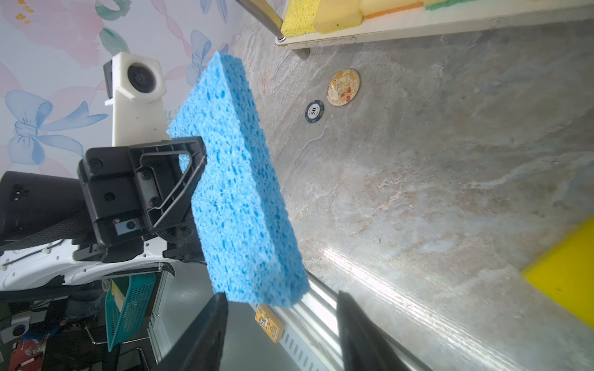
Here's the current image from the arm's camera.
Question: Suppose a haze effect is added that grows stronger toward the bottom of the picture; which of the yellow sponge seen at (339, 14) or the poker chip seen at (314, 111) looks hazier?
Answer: The poker chip

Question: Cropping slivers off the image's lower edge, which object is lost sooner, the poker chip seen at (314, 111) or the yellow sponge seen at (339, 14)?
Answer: The poker chip

